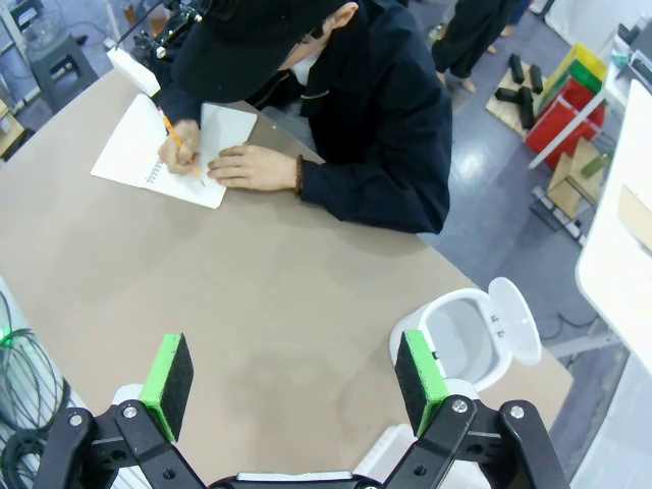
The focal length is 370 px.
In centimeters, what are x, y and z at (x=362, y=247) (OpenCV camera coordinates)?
(6.0, -1.4, 61.4)

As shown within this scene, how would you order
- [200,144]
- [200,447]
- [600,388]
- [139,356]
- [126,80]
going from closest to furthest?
[200,447] → [139,356] → [200,144] → [126,80] → [600,388]

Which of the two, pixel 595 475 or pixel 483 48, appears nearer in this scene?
pixel 595 475

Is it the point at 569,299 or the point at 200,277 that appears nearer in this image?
the point at 200,277

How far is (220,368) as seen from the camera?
525 mm

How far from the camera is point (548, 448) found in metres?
0.072

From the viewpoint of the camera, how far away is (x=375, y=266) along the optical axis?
605 millimetres

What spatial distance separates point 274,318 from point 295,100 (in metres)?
0.541

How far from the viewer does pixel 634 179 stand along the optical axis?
31.36 inches

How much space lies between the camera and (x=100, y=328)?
0.518m

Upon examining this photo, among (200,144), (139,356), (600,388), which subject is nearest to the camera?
(139,356)

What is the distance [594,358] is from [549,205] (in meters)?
0.873

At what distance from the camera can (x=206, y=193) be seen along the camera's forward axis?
612 millimetres

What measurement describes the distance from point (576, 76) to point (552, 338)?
1.529 meters

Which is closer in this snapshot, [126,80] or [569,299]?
[126,80]

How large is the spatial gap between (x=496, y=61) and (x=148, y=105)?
2413mm

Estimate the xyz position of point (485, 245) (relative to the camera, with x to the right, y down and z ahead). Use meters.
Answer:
(0.762, -0.049, 1.664)

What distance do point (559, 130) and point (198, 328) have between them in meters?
2.016

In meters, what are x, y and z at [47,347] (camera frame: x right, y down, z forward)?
(-0.474, 0.158, 0.491)

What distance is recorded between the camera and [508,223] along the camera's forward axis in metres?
1.725

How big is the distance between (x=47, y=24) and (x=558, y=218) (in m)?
2.989

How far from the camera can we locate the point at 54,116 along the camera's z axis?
2.090 feet

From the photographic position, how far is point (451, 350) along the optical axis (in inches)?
22.04
